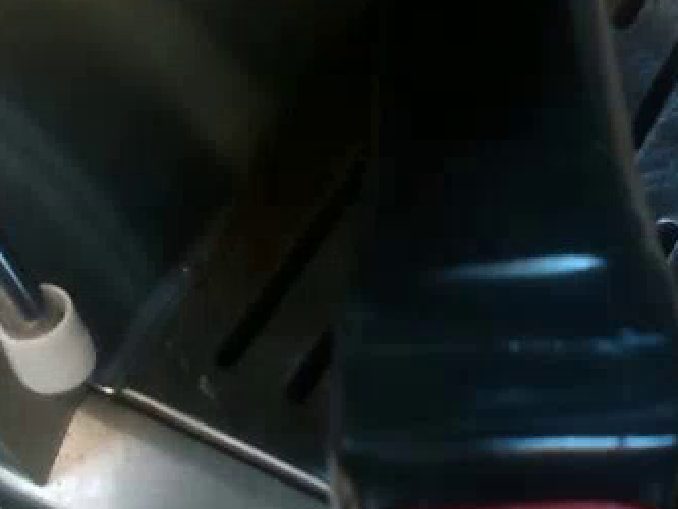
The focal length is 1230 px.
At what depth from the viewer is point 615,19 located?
27.5cm

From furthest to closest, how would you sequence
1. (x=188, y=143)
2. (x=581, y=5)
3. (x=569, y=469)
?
(x=188, y=143)
(x=581, y=5)
(x=569, y=469)

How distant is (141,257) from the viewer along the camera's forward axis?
9.48 inches

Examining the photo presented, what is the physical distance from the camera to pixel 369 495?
0.274 feet

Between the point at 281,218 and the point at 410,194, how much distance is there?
15.9 centimetres

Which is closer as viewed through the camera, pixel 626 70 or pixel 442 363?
pixel 442 363

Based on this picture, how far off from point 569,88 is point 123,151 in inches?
5.38

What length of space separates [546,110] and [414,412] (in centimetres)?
3.1

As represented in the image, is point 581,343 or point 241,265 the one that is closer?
point 581,343

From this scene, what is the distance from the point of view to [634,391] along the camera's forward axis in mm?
84

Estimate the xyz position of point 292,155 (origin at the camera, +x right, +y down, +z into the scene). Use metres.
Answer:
(-0.010, -0.021, 0.264)

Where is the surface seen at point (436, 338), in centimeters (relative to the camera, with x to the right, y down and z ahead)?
(0.7, 0.6, 8.8)

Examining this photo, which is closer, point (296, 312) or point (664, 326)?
point (664, 326)

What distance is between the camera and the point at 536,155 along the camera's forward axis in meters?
0.10

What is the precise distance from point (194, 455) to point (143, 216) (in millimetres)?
46

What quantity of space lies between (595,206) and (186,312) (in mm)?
161

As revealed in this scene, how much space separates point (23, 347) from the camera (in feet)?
0.67

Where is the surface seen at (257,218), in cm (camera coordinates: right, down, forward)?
(-1.7, -0.7, 25.6)

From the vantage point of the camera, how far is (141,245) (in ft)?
0.79

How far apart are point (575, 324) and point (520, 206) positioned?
0.038ft

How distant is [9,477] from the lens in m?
0.24

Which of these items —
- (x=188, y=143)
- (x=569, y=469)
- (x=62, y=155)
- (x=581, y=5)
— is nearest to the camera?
(x=569, y=469)

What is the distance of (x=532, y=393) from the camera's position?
0.278 feet
